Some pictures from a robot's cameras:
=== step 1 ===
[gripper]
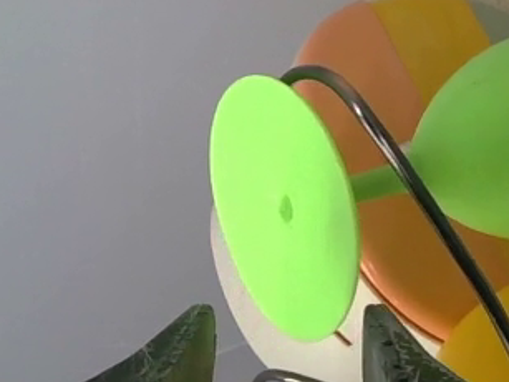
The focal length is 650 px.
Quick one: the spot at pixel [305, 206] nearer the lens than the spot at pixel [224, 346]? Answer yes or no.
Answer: yes
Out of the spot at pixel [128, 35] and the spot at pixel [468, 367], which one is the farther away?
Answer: the spot at pixel [128, 35]
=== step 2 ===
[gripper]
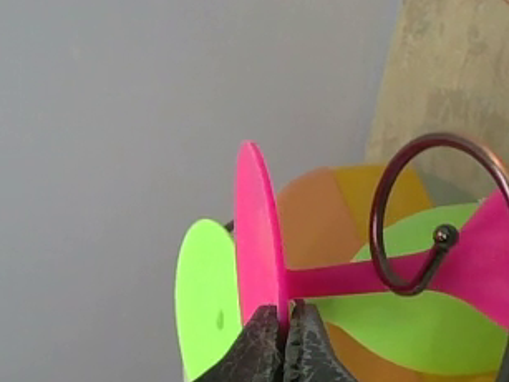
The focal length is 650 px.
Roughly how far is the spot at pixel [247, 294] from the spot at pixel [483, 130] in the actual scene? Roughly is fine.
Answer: around 43 centimeters
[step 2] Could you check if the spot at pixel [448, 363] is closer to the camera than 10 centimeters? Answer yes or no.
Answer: no
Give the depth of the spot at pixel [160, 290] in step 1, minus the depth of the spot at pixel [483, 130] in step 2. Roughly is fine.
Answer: 13 centimeters
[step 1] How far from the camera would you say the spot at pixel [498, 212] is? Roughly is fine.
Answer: around 21 centimeters
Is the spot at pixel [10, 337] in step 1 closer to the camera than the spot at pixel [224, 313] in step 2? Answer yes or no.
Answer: no
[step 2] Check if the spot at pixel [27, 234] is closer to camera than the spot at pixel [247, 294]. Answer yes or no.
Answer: no
